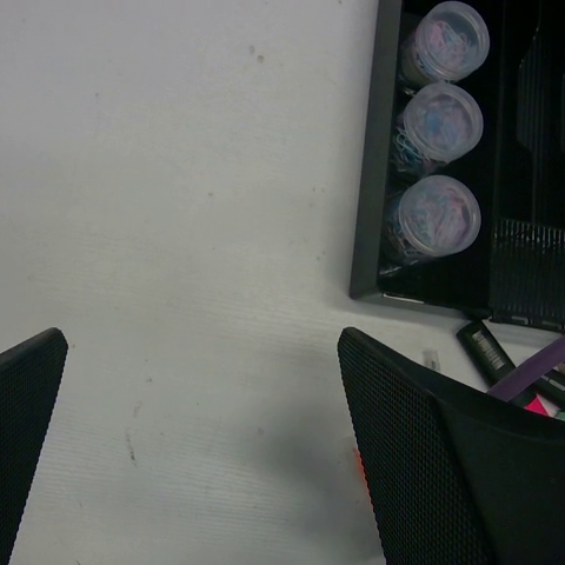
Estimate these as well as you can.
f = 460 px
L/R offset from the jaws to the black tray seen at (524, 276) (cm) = 24.6 to the right
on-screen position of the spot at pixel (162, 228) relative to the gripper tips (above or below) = above
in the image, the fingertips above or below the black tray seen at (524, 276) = below
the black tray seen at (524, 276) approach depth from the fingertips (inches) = 6.3
